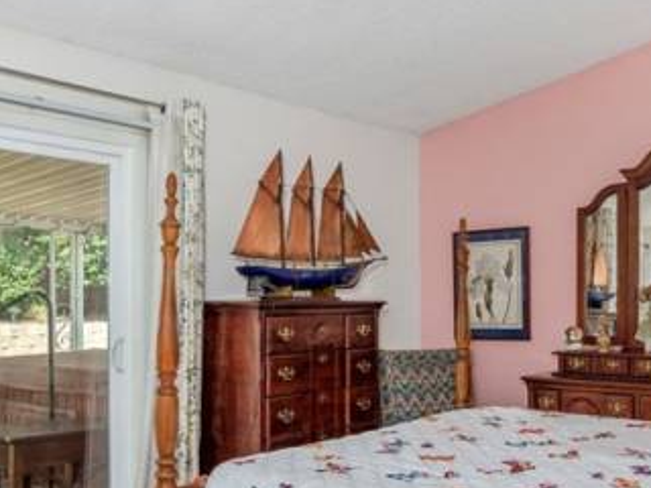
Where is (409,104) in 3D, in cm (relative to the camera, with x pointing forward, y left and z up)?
(502, -51, 83)

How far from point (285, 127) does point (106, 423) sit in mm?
1882

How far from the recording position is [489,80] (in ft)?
15.8

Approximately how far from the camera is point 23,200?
363 cm

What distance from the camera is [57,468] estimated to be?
367 centimetres

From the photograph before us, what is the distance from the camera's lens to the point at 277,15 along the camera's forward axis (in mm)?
3644

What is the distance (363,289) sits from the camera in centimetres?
514

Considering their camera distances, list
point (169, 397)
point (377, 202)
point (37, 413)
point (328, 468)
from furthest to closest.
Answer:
point (377, 202)
point (37, 413)
point (169, 397)
point (328, 468)

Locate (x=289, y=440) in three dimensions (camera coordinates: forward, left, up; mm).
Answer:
(3910, 171, -945)

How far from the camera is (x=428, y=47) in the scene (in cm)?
425

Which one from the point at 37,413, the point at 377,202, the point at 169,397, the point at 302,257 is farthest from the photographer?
the point at 377,202

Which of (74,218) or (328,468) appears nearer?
(328,468)

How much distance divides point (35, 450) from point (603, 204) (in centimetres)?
329

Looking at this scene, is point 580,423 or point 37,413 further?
point 37,413

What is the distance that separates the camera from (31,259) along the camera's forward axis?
12.0 ft

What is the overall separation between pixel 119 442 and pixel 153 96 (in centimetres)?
163

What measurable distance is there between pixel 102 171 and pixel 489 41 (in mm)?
2045

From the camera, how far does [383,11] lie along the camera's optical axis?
12.4 feet

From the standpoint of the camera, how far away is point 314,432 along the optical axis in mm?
4063

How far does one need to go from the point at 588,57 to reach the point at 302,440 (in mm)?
2671

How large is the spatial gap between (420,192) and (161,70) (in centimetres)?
220

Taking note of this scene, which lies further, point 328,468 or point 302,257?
point 302,257

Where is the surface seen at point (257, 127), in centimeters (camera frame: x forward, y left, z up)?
(447, 37, 62)
